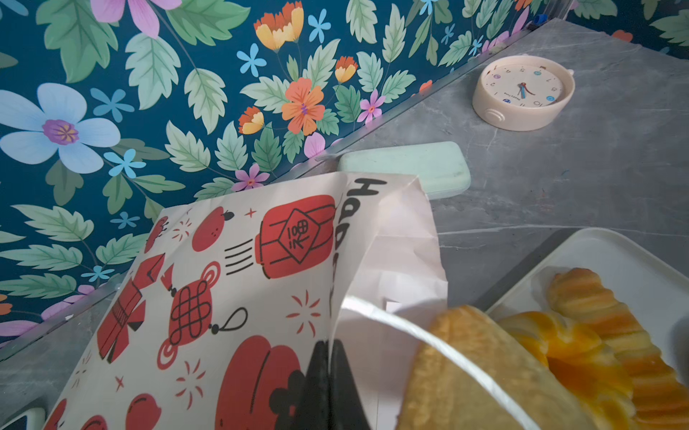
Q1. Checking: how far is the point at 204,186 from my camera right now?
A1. 35.5 cm

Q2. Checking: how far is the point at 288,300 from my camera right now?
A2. 11.7 cm

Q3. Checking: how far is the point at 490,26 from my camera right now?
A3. 45.8 cm

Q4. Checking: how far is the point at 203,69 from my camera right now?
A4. 26.5 cm

